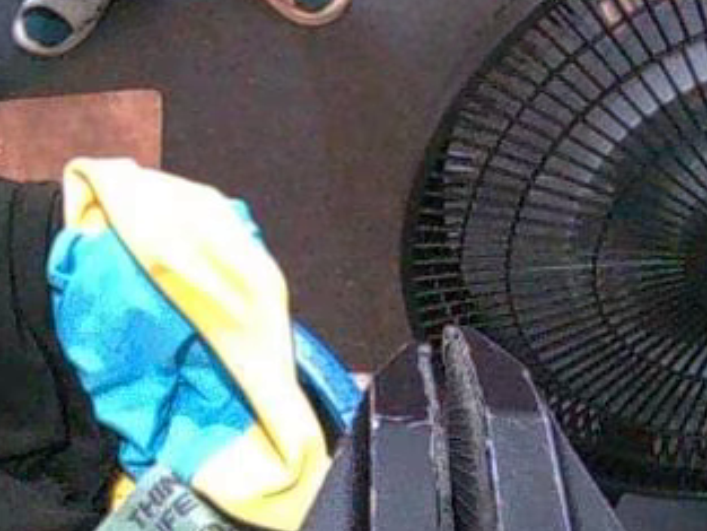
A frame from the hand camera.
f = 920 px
### Depth of the spot at pixel column 367, row 446 from the viewer?
0.086 m.

### How far off is the spot at pixel column 208, row 328 from the spot at pixel column 224, row 326?
0.006 m.

### Report the point-to-point distance between the spot at pixel column 344, row 5 and the spot at pixel column 251, row 308.
1.002 m.

### Estimate the camera's range to the spot at pixel column 224, row 326.
0.335 m.

### From this vantage point, how far off is the spot at pixel column 525, row 498?
0.079 m.

